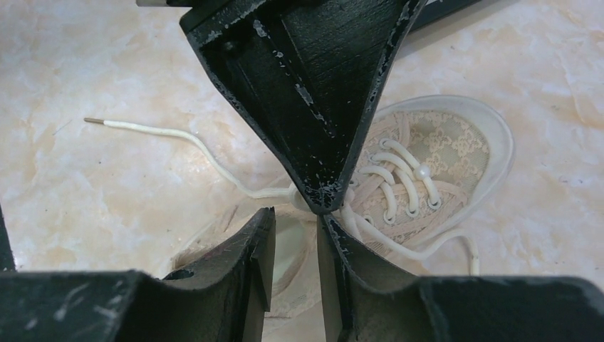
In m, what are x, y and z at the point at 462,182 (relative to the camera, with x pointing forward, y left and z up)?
(0.194, -0.101, -0.006)

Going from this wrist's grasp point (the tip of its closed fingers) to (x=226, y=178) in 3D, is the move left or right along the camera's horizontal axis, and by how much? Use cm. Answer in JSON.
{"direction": "left", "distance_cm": 5.5}

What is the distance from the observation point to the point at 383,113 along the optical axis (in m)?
0.21

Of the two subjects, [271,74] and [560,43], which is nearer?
[271,74]

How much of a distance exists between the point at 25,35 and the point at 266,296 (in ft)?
1.14

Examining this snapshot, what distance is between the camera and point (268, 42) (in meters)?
0.09

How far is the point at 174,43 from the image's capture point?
0.927ft

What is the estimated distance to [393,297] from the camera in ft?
0.13

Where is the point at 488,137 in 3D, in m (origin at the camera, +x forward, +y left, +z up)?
(0.198, -0.121, 0.023)

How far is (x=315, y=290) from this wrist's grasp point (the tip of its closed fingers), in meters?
0.04

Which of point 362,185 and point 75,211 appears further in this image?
point 75,211

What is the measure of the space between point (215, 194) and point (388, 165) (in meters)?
0.13

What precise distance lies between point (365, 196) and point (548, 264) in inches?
6.46

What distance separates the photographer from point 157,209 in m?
0.23

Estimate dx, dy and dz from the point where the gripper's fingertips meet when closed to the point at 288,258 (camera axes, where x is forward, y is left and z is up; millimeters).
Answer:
(9, 3, -24)

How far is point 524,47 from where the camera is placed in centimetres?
28.2

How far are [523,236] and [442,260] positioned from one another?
66 mm

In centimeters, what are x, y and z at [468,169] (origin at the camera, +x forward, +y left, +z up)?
(19.6, -10.7, 0.3)

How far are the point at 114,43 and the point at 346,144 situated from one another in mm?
280

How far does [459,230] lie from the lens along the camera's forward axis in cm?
22.8

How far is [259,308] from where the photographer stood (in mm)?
98

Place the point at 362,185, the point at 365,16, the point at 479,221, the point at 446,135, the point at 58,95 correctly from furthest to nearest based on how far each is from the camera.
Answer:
the point at 58,95 → the point at 479,221 → the point at 446,135 → the point at 362,185 → the point at 365,16

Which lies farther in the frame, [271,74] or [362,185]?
[362,185]

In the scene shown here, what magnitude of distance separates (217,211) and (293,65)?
0.16 meters

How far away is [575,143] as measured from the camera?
25.2 cm

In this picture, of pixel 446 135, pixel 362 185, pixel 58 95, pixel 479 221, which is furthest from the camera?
pixel 58 95

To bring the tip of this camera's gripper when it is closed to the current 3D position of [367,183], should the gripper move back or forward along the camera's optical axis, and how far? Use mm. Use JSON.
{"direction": "forward", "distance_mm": 25}
